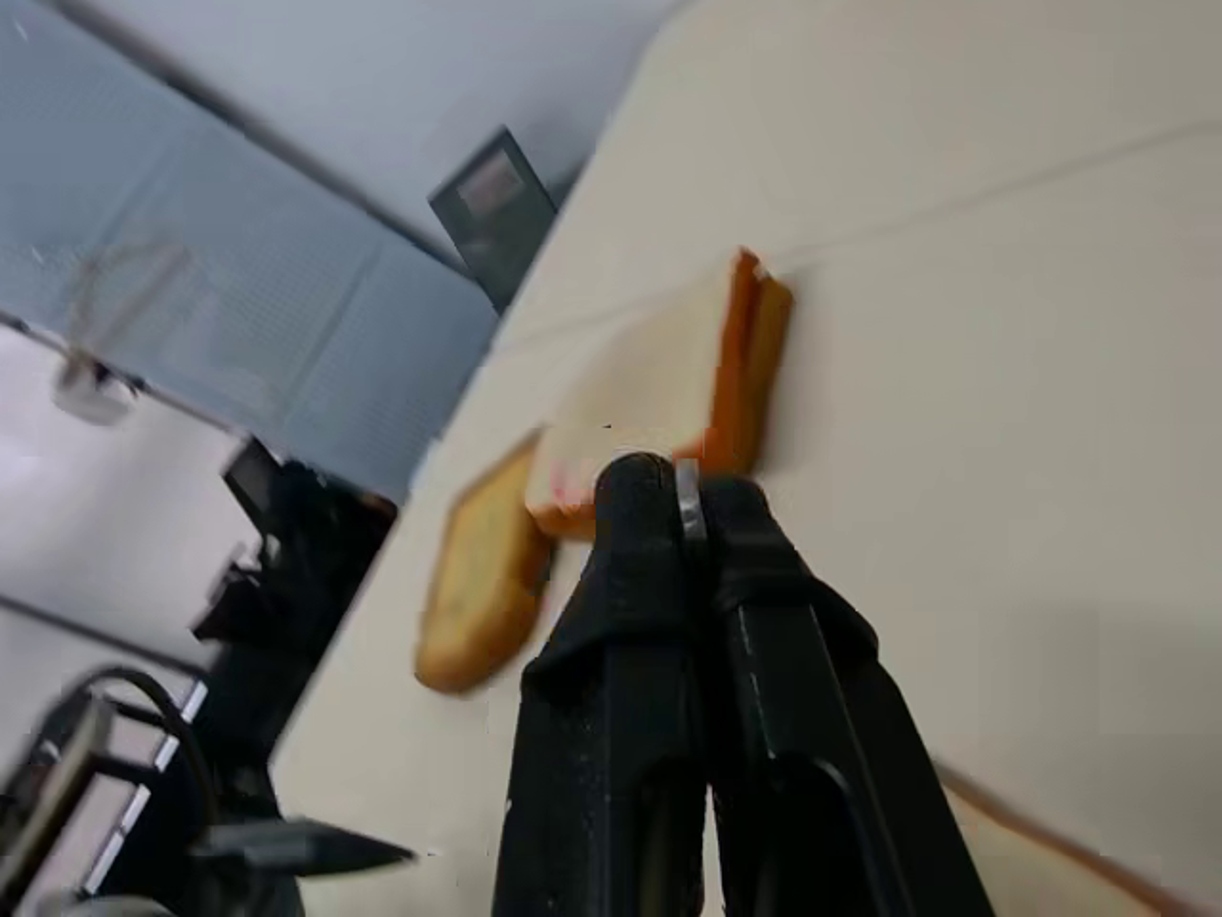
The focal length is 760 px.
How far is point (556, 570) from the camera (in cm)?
36.8
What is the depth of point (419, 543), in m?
0.563
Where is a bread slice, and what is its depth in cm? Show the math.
Position in the image: (489, 574)
Edges: (460, 690), (525, 441)
Apparent span = sqrt((525 - 460)^2 + (690 - 441)^2) = 257 px
Real span ≈ 13.9 cm
Depth = focal length * real span / apparent span = 760 * 13.9 / 257 = 41.1 cm
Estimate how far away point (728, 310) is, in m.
0.298
